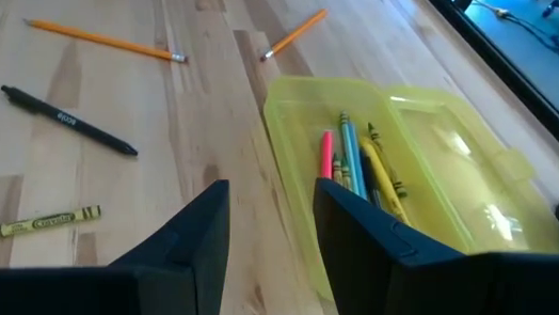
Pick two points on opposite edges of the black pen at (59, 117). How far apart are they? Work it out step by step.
Real size ≈ 14.3 cm
Opposite edges: (1, 89), (134, 155)
Apparent size = √((134 - 1)² + (155 - 89)²) = 148 px
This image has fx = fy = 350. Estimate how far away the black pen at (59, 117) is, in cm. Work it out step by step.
Distance from the camera = focal length · real size / apparent size = 350 · 14.3 / 148 = 33.8 cm
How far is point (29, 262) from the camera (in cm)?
24.3
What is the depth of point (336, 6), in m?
0.56
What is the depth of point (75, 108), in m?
0.33
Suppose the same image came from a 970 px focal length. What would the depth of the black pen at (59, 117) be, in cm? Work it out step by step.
Distance from the camera = focal length · real size / apparent size = 970 · 14.3 / 148 = 93.7 cm
